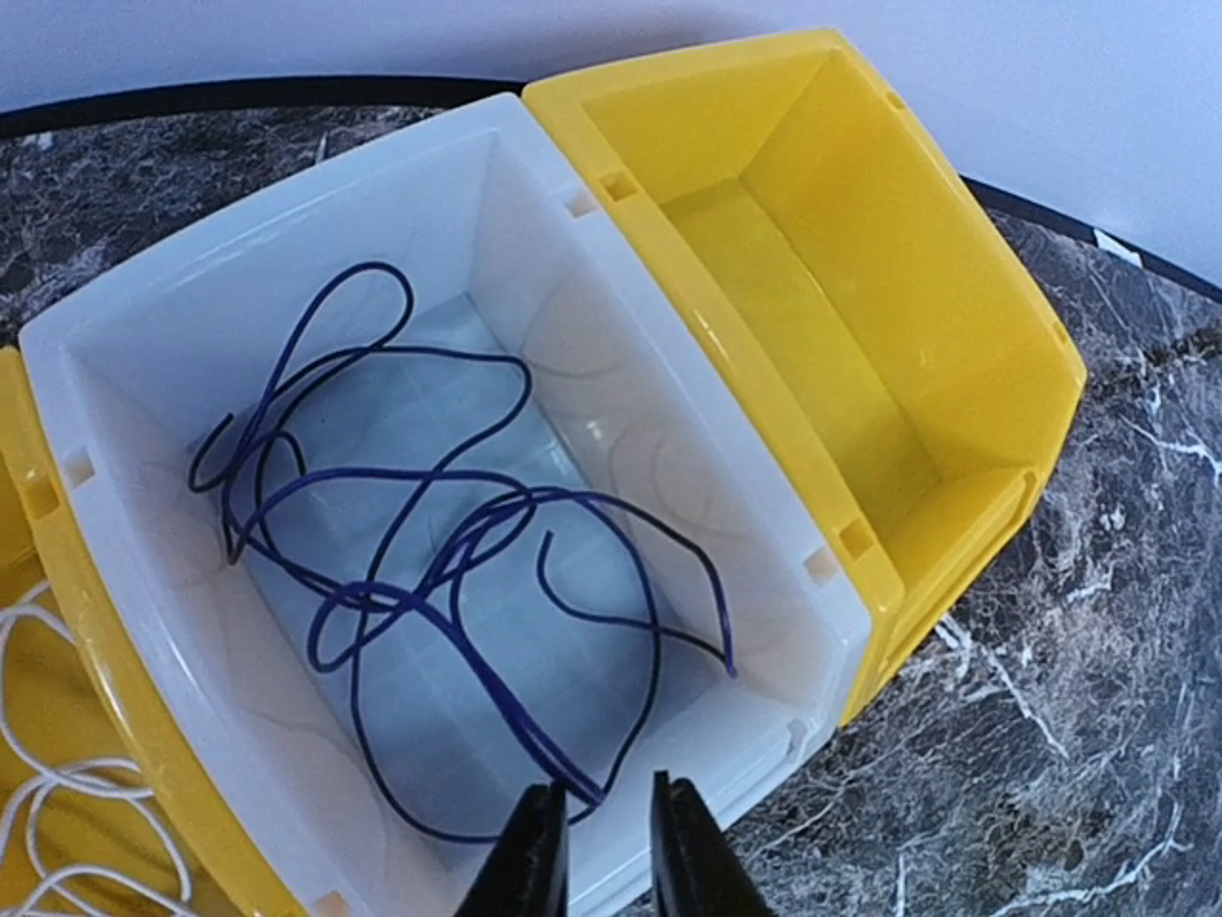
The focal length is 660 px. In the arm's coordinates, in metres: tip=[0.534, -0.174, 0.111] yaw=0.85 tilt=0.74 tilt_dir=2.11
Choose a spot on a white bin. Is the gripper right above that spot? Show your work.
White bin: pixel (115, 344)
Where the gripper would land: (611, 808)
Offset right in the image ≈ -0.097 m
Offset up in the image ≈ 0.080 m
Image right, in the arm's axes = (cos(yaw), sin(yaw)) = (cos(0.85), sin(0.85)) = (0.660, 0.751)
Image up, in the arm's axes = (-sin(yaw), cos(yaw)) = (-0.751, 0.660)
Move = offset right * image right + offset up * image up = -0.097 * (0.660, 0.751) + 0.080 * (-0.751, 0.660) = (-0.124, -0.020) m
New position = tip + move = (0.534, -0.174) + (-0.124, -0.020) = (0.410, -0.194) m
Length of the move = sqrt((-0.124)^2 + (-0.020)^2) = 0.126 m
Lined up (within 0.02 m)? 0.126 >= 0.02, so no
